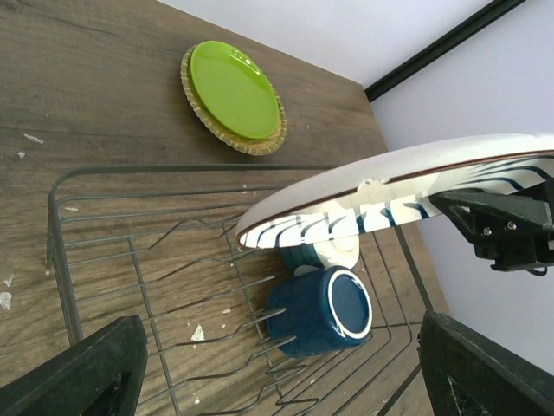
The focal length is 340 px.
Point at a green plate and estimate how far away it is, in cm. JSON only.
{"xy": [235, 91], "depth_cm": 48.5}
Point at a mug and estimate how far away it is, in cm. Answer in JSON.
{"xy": [327, 314], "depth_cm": 32.2}
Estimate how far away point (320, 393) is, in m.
0.41
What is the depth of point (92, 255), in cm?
29.7
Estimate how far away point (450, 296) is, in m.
0.80
